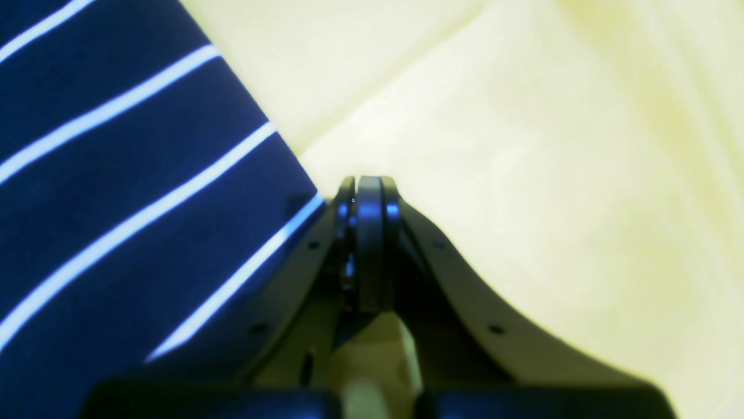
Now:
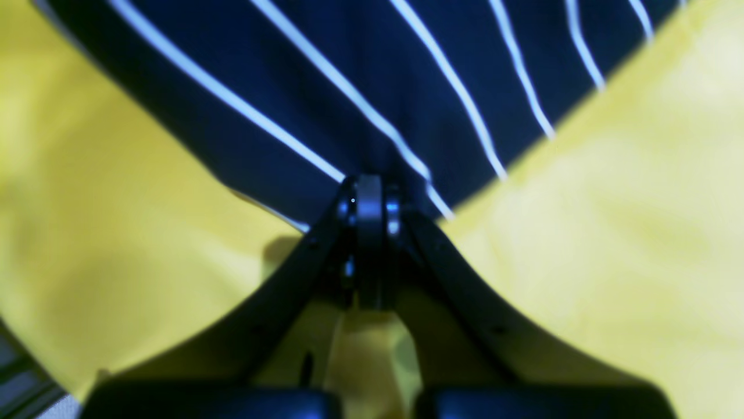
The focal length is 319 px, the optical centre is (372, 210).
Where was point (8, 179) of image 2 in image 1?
out of view
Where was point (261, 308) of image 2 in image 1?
on the gripper
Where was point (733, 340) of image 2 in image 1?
out of view
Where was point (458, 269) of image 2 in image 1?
on the gripper
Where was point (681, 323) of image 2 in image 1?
out of view
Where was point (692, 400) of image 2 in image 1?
out of view
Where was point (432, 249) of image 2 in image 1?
on the gripper
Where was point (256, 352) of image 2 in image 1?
on the gripper
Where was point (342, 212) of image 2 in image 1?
on the gripper
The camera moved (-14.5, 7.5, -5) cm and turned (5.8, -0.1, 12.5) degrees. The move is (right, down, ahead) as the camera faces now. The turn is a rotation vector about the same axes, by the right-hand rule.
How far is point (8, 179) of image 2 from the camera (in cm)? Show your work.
Same point in image 1: out of view, so can't triangulate
Depth ≈ 11.2 cm
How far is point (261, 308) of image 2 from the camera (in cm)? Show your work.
Same point in image 1: it moves with the camera, so can't triangulate
Depth ≈ 6.2 cm
